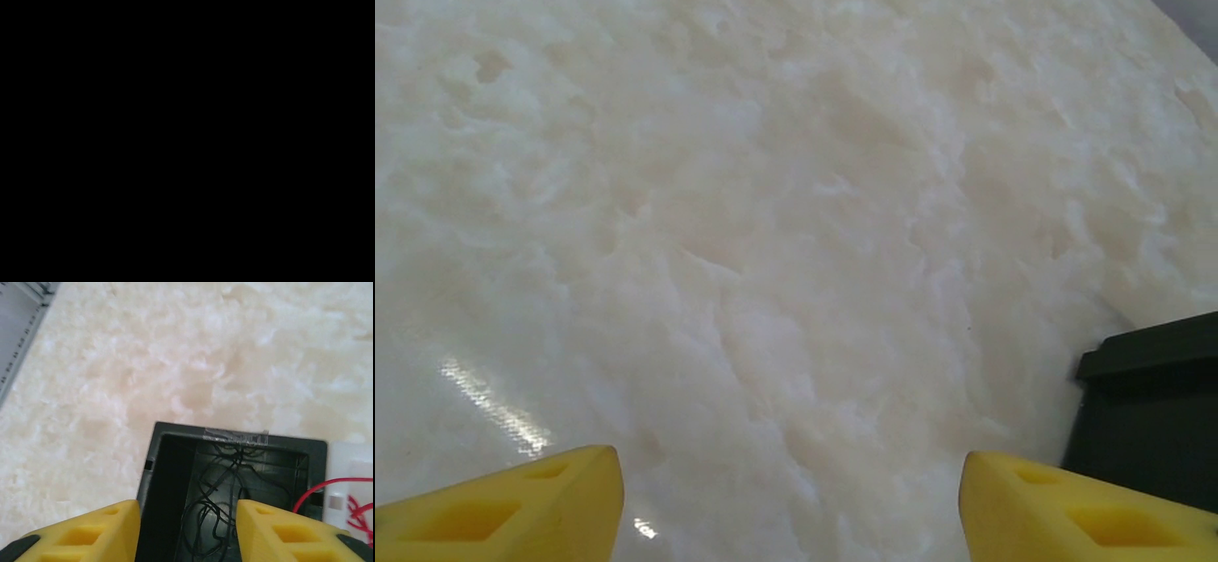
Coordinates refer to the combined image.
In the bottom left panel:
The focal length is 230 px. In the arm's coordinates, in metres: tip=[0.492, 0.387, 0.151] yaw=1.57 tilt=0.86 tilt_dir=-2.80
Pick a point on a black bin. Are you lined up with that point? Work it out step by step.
Black bin: at (175, 435)
Where the gripper would land if lowered straight down: (241, 507)
Offset right in the picture ≈ -0.032 m
Offset up in the picture ≈ 0.053 m
Picture right, in the arm's axes = (cos(yaw), sin(yaw)) = (cos(1.57), sin(1.57)) = (0.001, 1.000)
Picture up, in the arm's axes = (-sin(yaw), cos(yaw)) = (-1.000, 0.001)
Move = offset right · picture right + offset up · picture up = -0.032 · (0.001, 1.000) + 0.053 · (-1.000, 0.001) = (-0.053, -0.032) m
New position = tip + move = (0.492, 0.387) + (-0.053, -0.032) = (0.439, 0.355) m
Distance to move = √((-0.053)² + (-0.032)²) = 0.062 m
Lined up (within 0.02 m)? 0.062 ≥ 0.02, so no
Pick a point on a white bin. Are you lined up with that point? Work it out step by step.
White bin: at (344, 457)
Where the gripper would land if lowered straight down: (241, 507)
Offset right in the picture ≈ 0.073 m
Offset up in the picture ≈ 0.027 m
Picture right, in the arm's axes = (cos(yaw), sin(yaw)) = (cos(1.57), sin(1.57)) = (0.001, 1.000)
Picture up, in the arm's axes = (-sin(yaw), cos(yaw)) = (-1.000, 0.001)
Move = offset right · picture right + offset up · picture up = 0.073 · (0.001, 1.000) + 0.027 · (-1.000, 0.001) = (-0.027, 0.073) m
New position = tip + move = (0.492, 0.387) + (-0.027, 0.073) = (0.465, 0.460) m
Distance to move = √((-0.027)² + 0.073²) = 0.078 m
Lined up (within 0.02 m)? 0.078 ≥ 0.02, so no
